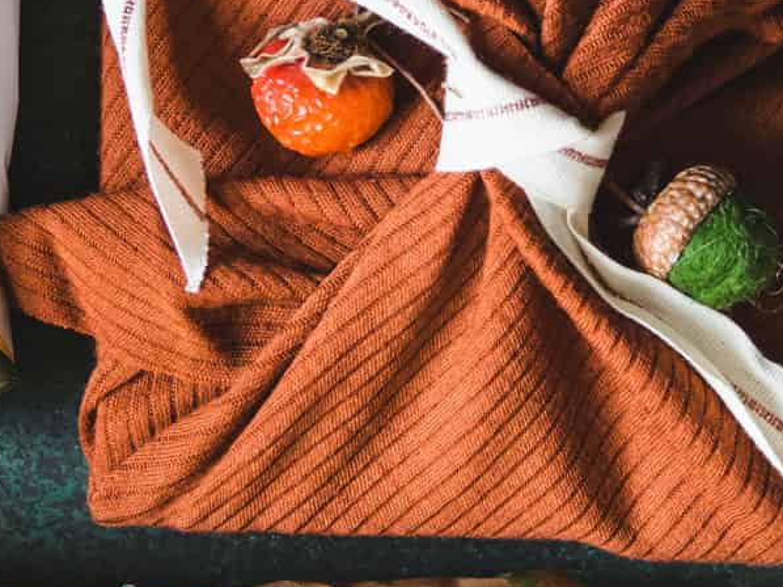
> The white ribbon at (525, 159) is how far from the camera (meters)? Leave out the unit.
0.440
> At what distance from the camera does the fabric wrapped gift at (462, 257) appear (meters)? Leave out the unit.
0.451
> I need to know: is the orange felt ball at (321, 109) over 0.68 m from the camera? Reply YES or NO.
NO
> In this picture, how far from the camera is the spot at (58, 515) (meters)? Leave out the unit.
0.505
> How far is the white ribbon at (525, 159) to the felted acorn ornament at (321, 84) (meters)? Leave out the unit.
0.048
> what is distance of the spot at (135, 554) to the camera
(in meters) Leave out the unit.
0.505
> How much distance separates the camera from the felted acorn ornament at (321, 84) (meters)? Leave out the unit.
0.452
